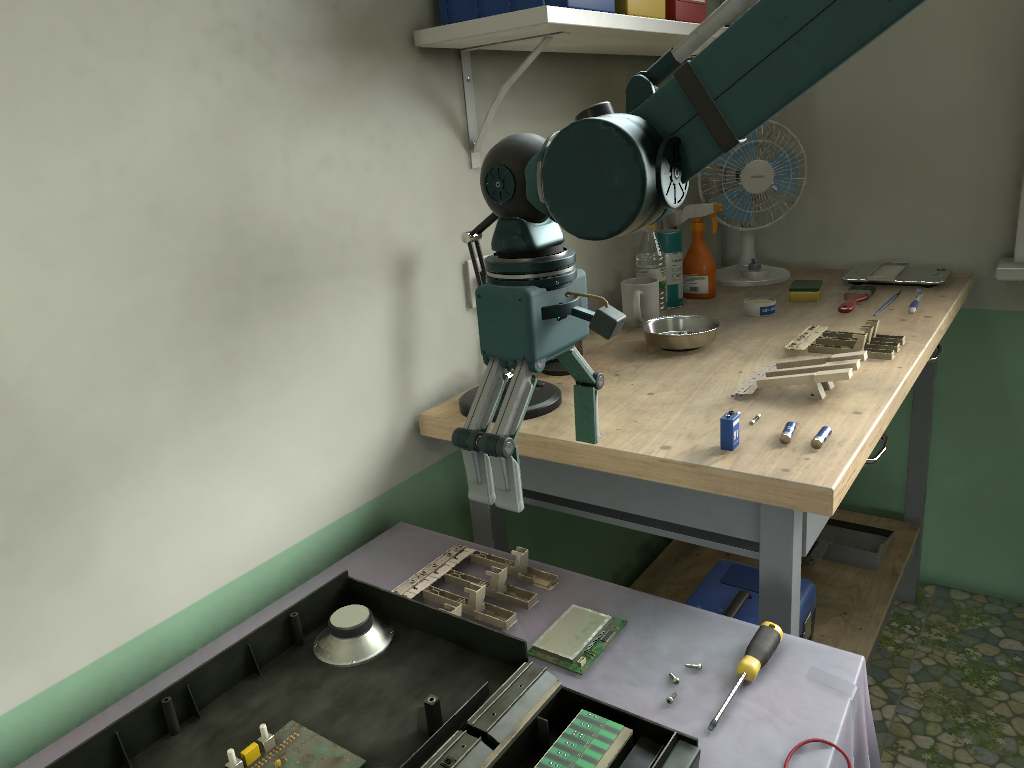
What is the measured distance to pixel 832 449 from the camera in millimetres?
1012

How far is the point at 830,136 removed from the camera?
6.650 ft

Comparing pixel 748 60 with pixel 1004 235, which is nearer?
pixel 748 60

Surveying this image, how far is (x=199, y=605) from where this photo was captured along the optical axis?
98.9cm

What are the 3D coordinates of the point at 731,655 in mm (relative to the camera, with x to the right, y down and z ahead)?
(245, 303, 875)

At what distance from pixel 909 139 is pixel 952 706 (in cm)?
134.1

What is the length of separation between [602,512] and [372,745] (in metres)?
0.591

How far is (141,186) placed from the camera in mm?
868

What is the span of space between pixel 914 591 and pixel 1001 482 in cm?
36.7

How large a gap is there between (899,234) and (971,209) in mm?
167

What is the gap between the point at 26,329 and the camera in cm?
78.9

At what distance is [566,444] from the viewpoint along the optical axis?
111.8 cm

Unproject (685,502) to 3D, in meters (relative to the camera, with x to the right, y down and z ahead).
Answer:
(0.244, 0.166, 1.100)

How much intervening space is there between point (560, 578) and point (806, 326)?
2.723ft

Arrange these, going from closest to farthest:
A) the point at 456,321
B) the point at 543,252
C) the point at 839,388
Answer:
the point at 543,252 → the point at 839,388 → the point at 456,321

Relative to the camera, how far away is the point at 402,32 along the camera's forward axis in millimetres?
1162

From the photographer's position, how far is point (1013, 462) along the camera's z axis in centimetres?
201.1

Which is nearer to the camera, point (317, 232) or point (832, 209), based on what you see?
point (317, 232)

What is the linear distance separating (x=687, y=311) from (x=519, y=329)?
1.122 m

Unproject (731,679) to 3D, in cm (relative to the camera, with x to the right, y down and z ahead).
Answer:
(23.5, 31.6, 83.8)

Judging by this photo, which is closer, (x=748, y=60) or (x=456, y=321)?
(x=748, y=60)

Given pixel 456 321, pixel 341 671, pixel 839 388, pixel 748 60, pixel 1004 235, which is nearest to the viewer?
pixel 748 60

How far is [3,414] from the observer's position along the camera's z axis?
780mm
